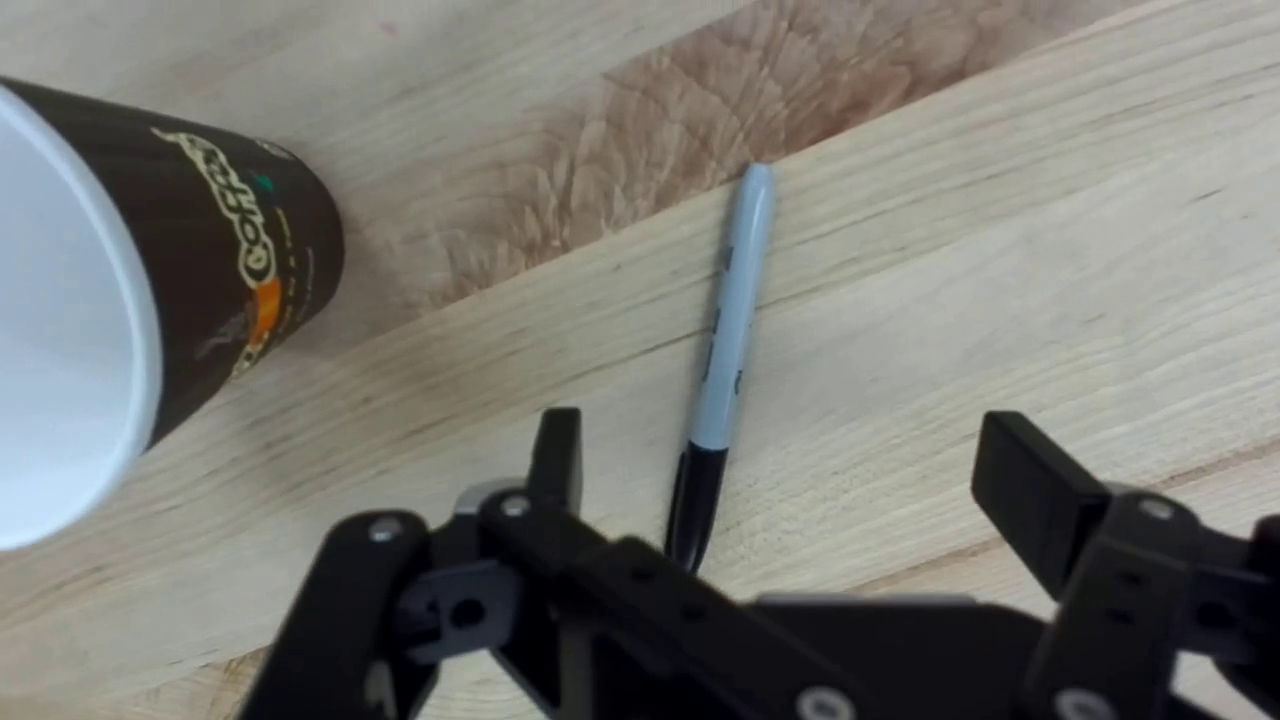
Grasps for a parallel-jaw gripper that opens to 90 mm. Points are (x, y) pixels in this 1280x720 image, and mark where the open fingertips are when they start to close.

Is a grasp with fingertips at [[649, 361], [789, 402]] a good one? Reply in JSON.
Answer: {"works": true}

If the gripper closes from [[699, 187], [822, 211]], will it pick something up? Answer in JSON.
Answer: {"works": false, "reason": "slips"}

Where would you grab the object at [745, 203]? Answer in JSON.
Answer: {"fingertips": [[666, 367], [774, 382]]}

